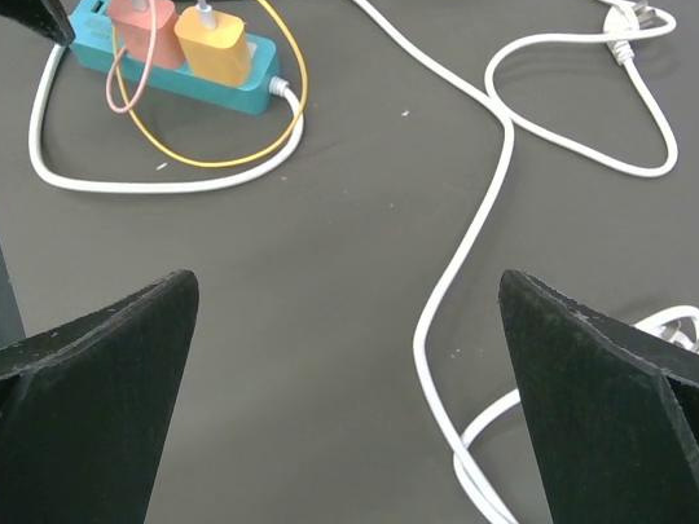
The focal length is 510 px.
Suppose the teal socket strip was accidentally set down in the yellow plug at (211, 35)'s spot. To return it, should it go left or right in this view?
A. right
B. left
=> B
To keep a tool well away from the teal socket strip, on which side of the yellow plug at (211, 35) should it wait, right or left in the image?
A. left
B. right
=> B
